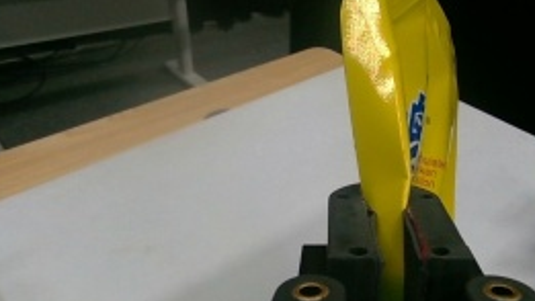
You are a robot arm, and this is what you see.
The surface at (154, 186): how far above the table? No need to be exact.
0.00 m

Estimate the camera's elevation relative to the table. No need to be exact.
0.27 m

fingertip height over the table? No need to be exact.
0.19 m

